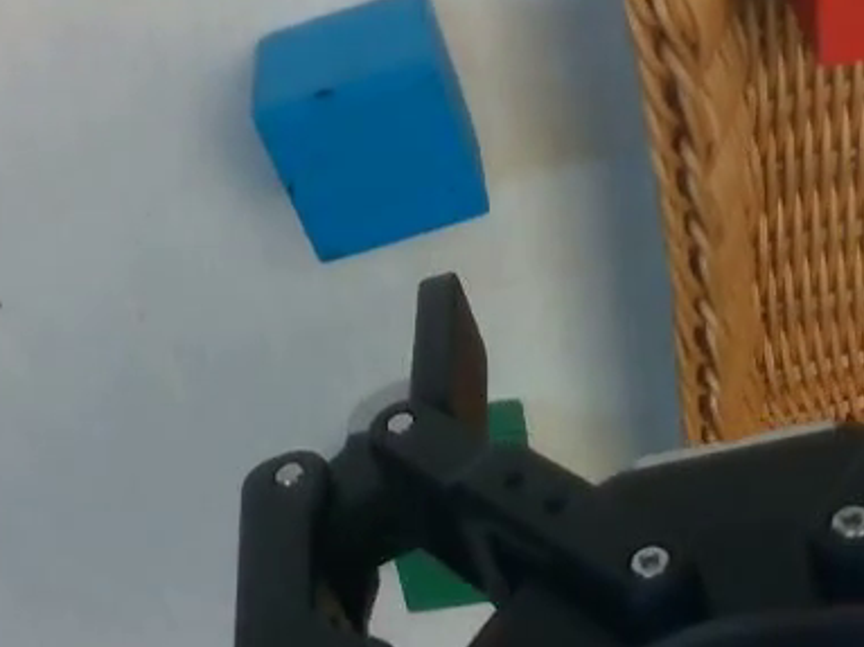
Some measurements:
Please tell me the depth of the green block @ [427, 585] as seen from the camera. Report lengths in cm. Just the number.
46.2
